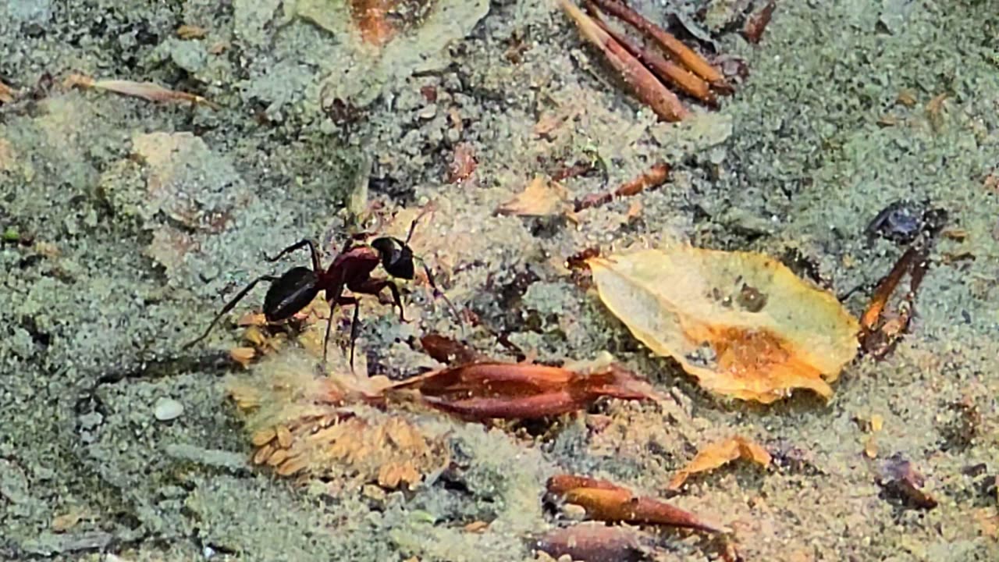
the dry twig at (137, 90) camera depth: 11 cm
measured depth of the reddish brown leaf fragment at (521, 390): 10 cm
depth reading for the plant debris at (730, 319): 11 cm
camera depth of the point at (968, 89): 11 cm
camera range to the point at (200, 65): 11 cm
the point at (854, 417) z-depth: 10 cm
the point at (240, 44) depth (from camera): 11 cm
straight-line distance the dry twig at (137, 90) to the plant debris at (730, 319): 3 cm
